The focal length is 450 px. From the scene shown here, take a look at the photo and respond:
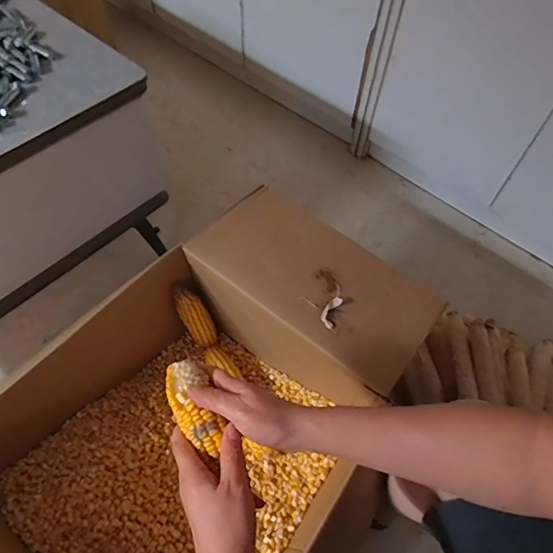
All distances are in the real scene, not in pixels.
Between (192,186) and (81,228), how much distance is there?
353 millimetres

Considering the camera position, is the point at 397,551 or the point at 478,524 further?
the point at 397,551

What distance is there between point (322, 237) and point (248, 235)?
0.124 metres

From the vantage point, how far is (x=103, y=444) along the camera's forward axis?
2.368ft

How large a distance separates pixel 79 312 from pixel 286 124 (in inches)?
31.70

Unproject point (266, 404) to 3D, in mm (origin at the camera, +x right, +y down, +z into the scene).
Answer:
(-9, 117, 412)

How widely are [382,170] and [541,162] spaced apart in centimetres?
41.6

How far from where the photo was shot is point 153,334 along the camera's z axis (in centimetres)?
104.1

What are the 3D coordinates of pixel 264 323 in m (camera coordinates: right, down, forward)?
(-0.019, 0.076, 0.729)

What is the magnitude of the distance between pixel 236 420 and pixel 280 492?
15.54 inches

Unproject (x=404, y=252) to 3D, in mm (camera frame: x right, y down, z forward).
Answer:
(331, -61, 1166)

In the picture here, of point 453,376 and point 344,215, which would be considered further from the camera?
point 344,215

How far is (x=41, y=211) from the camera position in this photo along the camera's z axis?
916 mm

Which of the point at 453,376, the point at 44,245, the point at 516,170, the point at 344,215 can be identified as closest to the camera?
the point at 453,376

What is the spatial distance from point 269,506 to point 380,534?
0.722ft

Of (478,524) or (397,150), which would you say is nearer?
(478,524)

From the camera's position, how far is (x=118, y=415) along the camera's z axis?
775mm

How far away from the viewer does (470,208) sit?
1.176 metres

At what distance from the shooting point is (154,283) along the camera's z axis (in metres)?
1.013

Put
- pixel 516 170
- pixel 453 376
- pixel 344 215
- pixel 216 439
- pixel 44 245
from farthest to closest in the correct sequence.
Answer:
1. pixel 344 215
2. pixel 516 170
3. pixel 44 245
4. pixel 453 376
5. pixel 216 439

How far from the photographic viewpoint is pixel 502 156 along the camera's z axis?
3.367 ft

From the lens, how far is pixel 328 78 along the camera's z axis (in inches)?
47.33

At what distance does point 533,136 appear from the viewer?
37.69 inches
